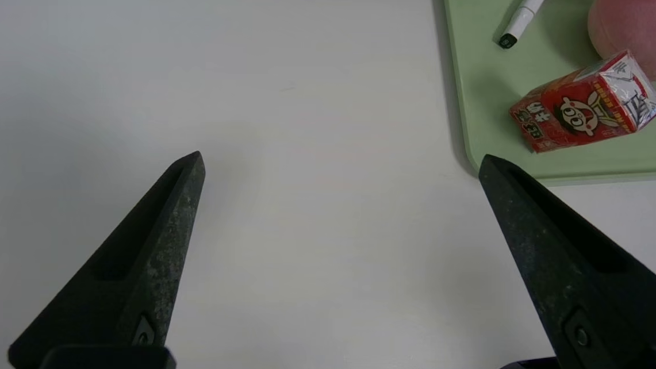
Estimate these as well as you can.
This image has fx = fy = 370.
The distance between the camera and the point at (245, 26) comes out to 316 mm.
Comparing the point at (160, 221) and the point at (91, 117), the smaller distance from the camera belongs to the point at (160, 221).
The carton at (586, 104) is at a depth of 259 mm.
For the point at (557, 101) versus the point at (468, 2), the deeper object is the point at (468, 2).
The distance between the camera and the point at (265, 166) comes out to 298 mm.
In this image, the depth of the point at (572, 121) is roughly 277 mm.
